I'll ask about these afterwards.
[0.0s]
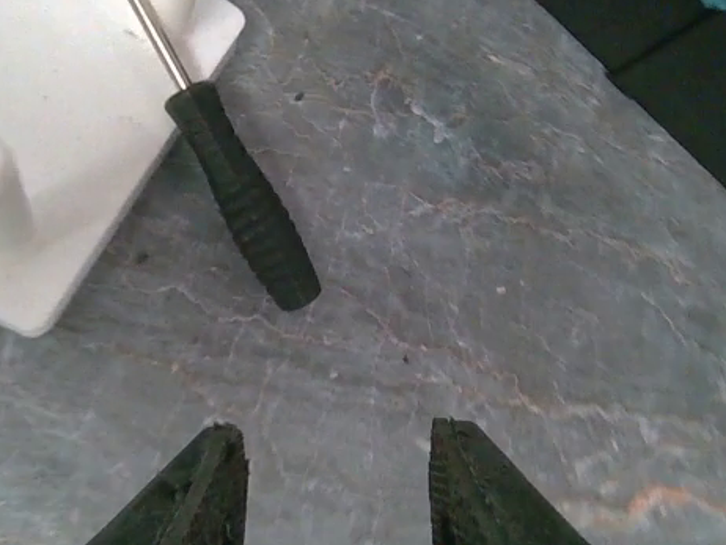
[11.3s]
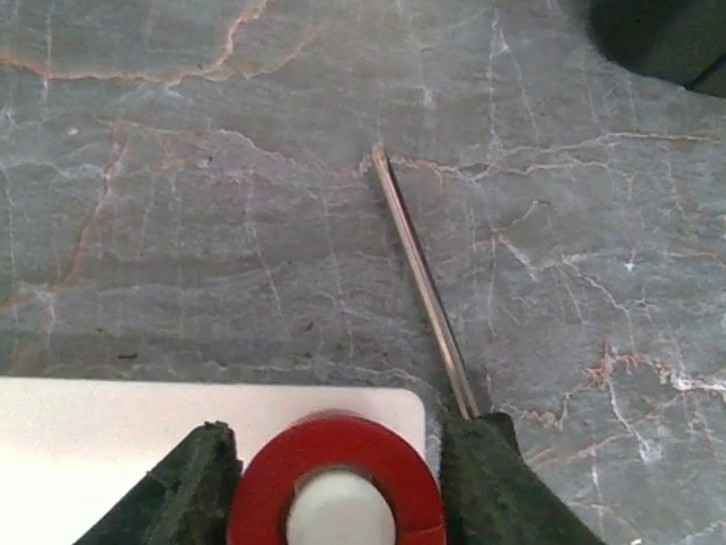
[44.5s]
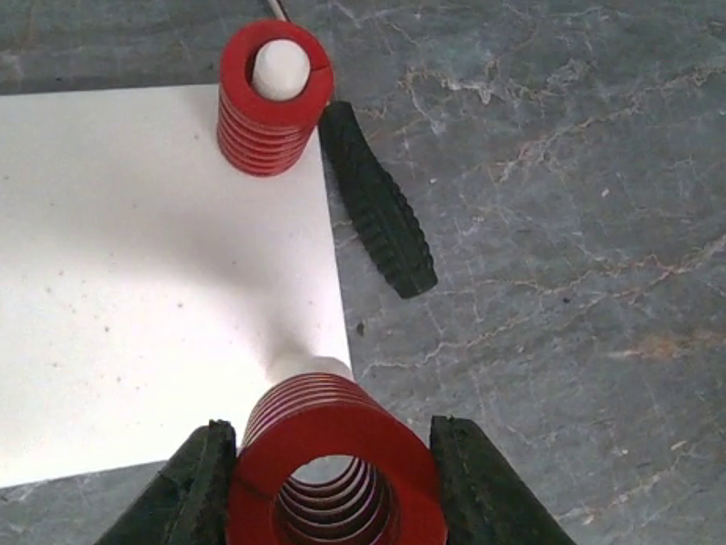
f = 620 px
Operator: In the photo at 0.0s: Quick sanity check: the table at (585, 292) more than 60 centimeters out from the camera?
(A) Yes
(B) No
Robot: (B)
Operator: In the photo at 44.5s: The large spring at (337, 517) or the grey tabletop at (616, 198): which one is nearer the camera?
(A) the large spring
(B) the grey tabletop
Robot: (A)
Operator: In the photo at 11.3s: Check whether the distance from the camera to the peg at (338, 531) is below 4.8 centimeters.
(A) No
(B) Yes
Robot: (A)
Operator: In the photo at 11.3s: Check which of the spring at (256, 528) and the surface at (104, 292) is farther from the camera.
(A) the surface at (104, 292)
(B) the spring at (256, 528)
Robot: (A)
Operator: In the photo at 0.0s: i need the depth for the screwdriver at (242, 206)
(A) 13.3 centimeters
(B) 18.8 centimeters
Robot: (B)
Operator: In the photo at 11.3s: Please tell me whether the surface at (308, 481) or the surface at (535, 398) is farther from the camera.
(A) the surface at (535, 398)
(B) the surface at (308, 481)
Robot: (A)
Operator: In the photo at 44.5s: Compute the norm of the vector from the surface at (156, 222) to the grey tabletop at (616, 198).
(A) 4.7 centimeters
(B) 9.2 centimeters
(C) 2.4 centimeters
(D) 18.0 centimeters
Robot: (D)
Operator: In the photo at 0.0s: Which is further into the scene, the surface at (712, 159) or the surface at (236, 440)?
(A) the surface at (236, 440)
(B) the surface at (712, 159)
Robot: (B)
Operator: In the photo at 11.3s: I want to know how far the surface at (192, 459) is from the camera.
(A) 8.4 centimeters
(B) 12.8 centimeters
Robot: (A)
